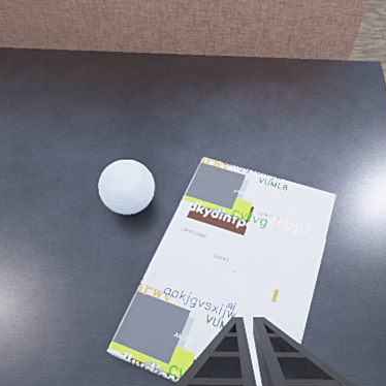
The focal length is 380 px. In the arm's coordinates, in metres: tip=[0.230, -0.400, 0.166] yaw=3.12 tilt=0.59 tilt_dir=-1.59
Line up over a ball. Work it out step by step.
Ball: at (126, 187)
Spot straight below the gripper: (235, 380)
Offset right in the picture ≈ -0.104 m
Offset up in the picture ≈ 0.165 m
Picture right, in the arm's axes = (cos(yaw), sin(yaw)) = (cos(3.12), sin(3.12)) = (-1.000, 0.022)
Picture up, in the arm's axes = (-sin(yaw), cos(yaw)) = (-0.022, -1.000)
Move = offset right × picture right + offset up × picture up = -0.104 × (-1.000, 0.022) + 0.165 × (-0.022, -1.000) = (0.100, -0.167) m
Target = tip + move = (0.230, -0.400) + (0.100, -0.167) = (0.330, -0.567) m
Distance to move = √(0.100² + (-0.167)²) = 0.195 m
Lined up already (within 0.02 m)? 0.195 ≥ 0.02, so no
